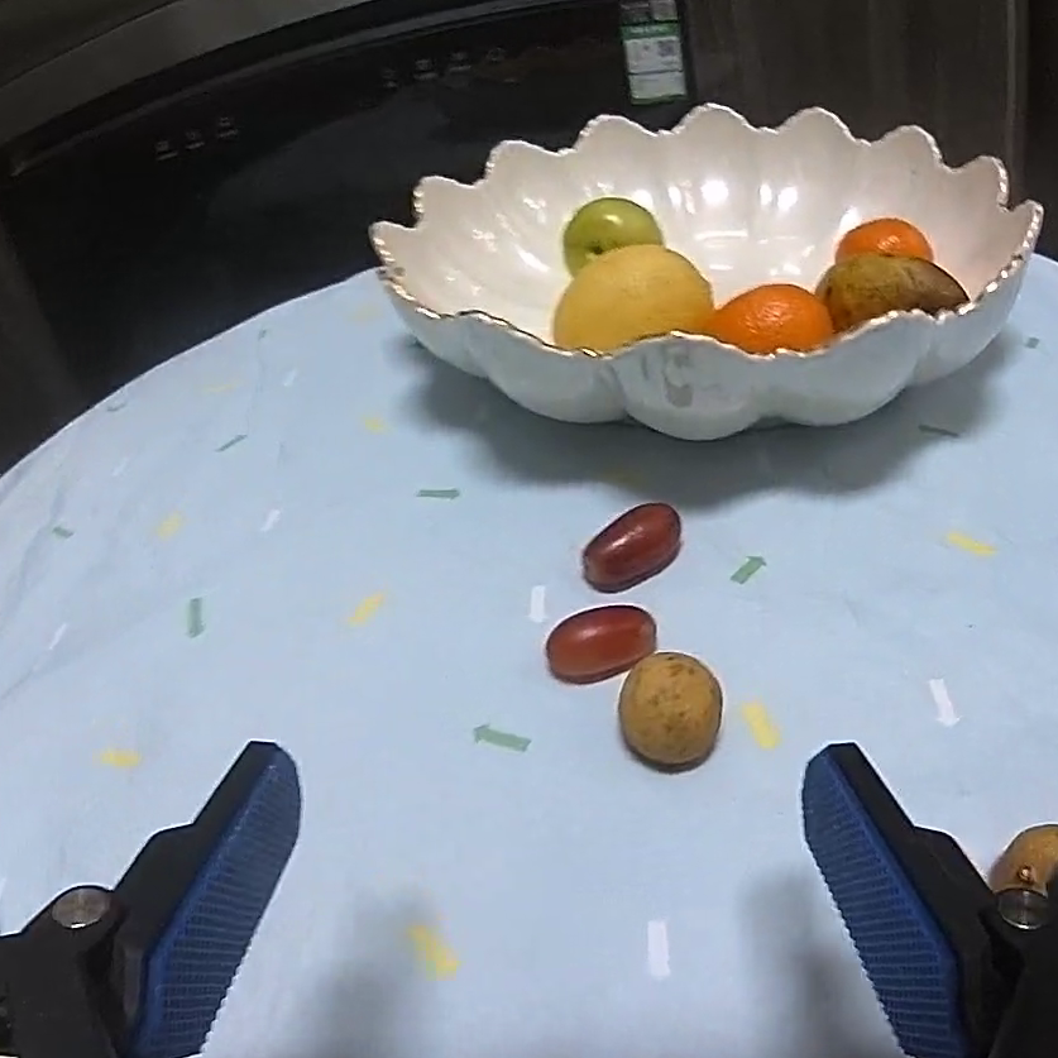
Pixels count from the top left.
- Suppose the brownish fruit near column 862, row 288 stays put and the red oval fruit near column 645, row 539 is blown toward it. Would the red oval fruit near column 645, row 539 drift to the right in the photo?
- yes
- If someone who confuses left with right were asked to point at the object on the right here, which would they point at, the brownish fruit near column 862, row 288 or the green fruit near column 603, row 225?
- the green fruit
